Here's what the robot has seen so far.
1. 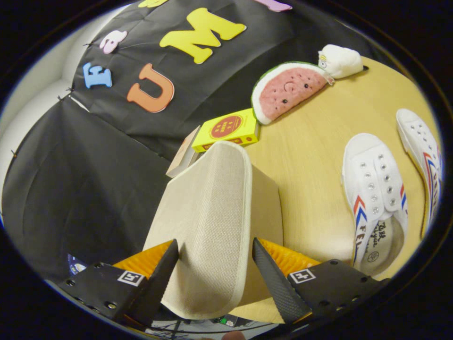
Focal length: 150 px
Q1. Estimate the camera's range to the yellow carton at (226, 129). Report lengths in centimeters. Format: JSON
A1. {"value_cm": 52.7}

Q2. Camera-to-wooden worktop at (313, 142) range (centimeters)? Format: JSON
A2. {"value_cm": 30.4}

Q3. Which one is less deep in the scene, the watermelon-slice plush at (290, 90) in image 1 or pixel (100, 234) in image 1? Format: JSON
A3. {"value": "watermelon-slice plush at (290, 90) in image 1"}

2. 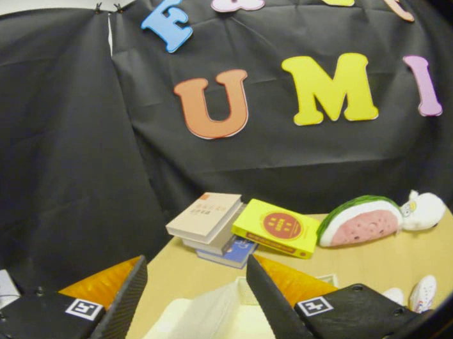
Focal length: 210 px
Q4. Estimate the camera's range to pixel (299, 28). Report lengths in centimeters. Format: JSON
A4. {"value_cm": 62.3}

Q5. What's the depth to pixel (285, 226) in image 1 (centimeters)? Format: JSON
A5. {"value_cm": 24.4}

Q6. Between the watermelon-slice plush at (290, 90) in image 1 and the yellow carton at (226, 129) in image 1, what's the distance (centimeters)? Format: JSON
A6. {"value_cm": 27.5}

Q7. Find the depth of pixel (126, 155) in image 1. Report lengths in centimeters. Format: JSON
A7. {"value_cm": 92.2}

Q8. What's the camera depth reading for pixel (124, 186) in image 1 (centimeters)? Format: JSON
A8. {"value_cm": 87.2}

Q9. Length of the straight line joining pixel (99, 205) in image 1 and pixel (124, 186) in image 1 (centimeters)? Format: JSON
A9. {"value_cm": 25.9}

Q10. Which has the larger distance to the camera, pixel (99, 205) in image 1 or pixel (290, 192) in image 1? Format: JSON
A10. {"value": "pixel (99, 205) in image 1"}

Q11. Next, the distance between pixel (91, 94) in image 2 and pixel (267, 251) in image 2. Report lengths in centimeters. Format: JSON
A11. {"value_cm": 105.1}

